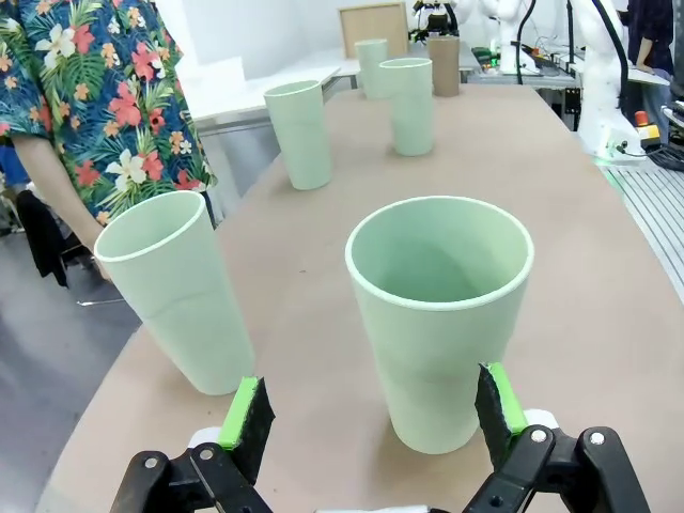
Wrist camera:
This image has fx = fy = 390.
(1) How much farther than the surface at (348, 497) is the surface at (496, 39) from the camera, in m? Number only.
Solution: 2.042
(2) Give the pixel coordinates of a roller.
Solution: roller not visible
